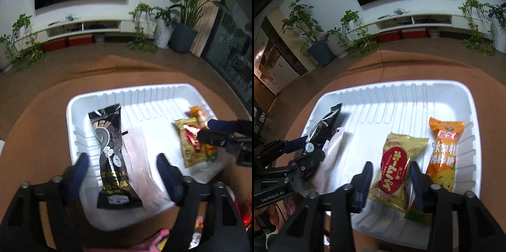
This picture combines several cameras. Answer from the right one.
The red oval label at 398,166 or the surface at 435,72, which one's closer? Reply in plain English. -> That would be the red oval label at 398,166.
Which would the camera see as farther away: the orange packet at 445,147 or the surface at 424,162? Reply in plain English. -> Probably the surface at 424,162.
Depth estimate for the surface at 304,66, please. In cm, please. Reply in plain English. -> Somewhere near 214.2 cm.
Need to know if the surface at 406,180 is further from the camera than the surface at 441,61. -> nope
